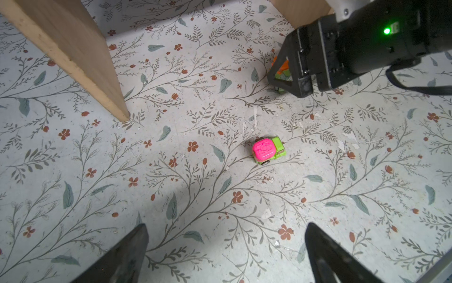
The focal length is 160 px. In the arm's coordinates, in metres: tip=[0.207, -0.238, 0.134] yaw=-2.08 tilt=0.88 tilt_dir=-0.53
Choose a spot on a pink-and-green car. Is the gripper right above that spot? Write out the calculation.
Pink-and-green car: pixel (268, 150)
Where the gripper would land: (222, 224)
Offset right in the picture: about 0.060 m
Offset up in the picture: about 0.083 m
Picture right, in the arm's axes = (cos(yaw), sin(yaw)) = (cos(-2.08), sin(-2.08)) = (-0.487, -0.873)
Picture up, in the arm's axes = (-sin(yaw), cos(yaw)) = (0.873, -0.487)
Move = offset right * picture right + offset up * picture up = 0.060 * (-0.487, -0.873) + 0.083 * (0.873, -0.487) = (0.043, -0.093) m
Goal = tip + move = (0.207, -0.238) + (0.043, -0.093) = (0.250, -0.331) m
Length of the move = sqrt(0.043^2 + (-0.093)^2) = 0.102 m
Lined up (within 0.02 m)? 0.102 >= 0.02, so no
